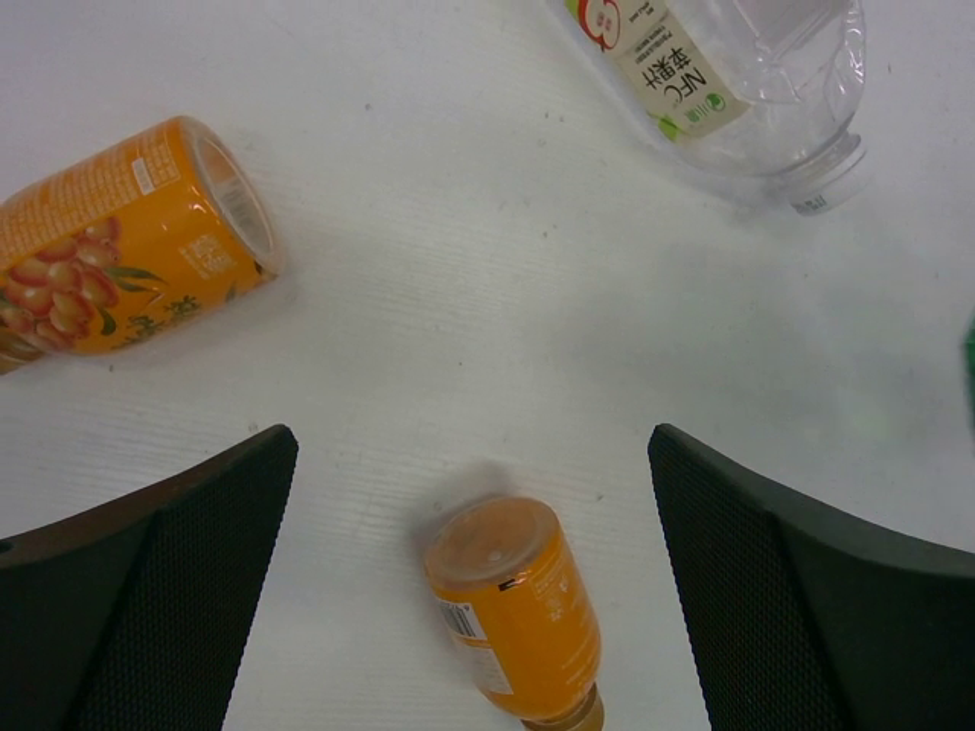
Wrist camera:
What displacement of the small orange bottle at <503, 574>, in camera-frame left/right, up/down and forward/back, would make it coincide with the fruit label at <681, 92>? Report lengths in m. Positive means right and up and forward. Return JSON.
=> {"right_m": 0.080, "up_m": 0.204, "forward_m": 0.031}
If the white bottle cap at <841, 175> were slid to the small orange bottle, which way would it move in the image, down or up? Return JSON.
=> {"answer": "down"}
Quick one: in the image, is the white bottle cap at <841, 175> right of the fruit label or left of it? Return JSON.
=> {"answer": "right"}
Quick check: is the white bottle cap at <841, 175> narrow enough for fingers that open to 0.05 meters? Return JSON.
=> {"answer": true}
